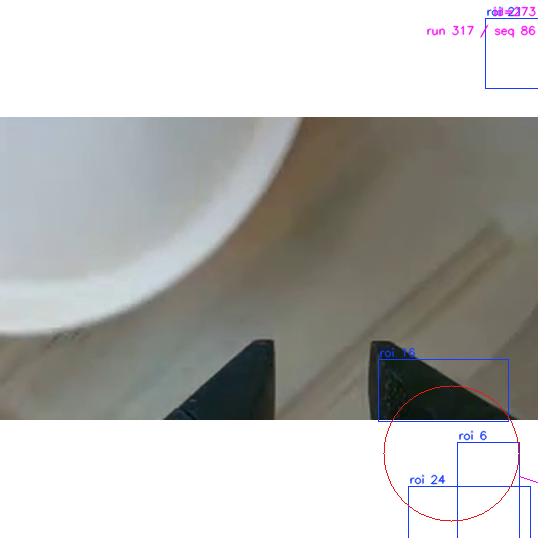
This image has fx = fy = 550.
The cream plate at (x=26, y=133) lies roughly 12 cm from the fingertips.
